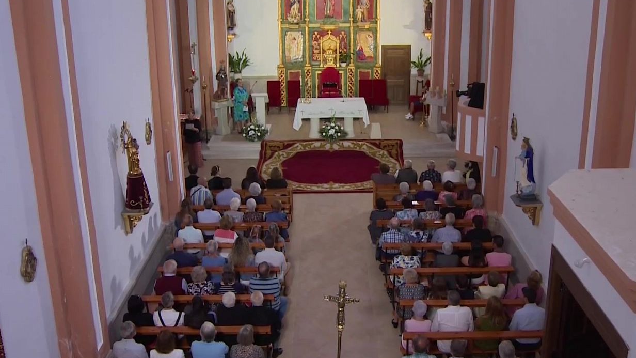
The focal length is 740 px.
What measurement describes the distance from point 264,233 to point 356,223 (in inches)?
85.5

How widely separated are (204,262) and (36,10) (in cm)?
446

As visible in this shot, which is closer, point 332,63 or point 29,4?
point 29,4

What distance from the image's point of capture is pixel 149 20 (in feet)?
36.4

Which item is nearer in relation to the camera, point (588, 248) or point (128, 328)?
point (588, 248)

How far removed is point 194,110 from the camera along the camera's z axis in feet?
58.9

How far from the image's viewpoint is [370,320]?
10002 millimetres

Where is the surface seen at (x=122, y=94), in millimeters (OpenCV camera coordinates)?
(-2526, -1095, 9608)

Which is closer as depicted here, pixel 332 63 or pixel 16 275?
pixel 16 275

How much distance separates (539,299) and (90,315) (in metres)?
4.99

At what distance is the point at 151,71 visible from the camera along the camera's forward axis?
1134 cm

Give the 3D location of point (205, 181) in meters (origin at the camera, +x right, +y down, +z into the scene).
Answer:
(-1.90, 0.03, 12.50)

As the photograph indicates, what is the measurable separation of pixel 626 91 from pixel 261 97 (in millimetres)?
11732

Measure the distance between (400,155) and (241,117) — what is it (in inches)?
163

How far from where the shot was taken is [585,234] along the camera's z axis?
4.87 m

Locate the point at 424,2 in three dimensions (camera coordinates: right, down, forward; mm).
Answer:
(2842, -4706, 19729)

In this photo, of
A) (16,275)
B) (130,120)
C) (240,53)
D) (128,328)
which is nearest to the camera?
(16,275)

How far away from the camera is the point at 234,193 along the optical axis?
1247 centimetres

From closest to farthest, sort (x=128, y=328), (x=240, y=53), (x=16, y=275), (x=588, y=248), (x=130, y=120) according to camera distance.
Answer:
(x=588, y=248), (x=16, y=275), (x=128, y=328), (x=130, y=120), (x=240, y=53)

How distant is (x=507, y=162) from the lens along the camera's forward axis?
445 inches

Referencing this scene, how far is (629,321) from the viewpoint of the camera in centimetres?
434

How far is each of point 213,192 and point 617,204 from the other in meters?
8.83

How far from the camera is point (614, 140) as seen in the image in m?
7.27
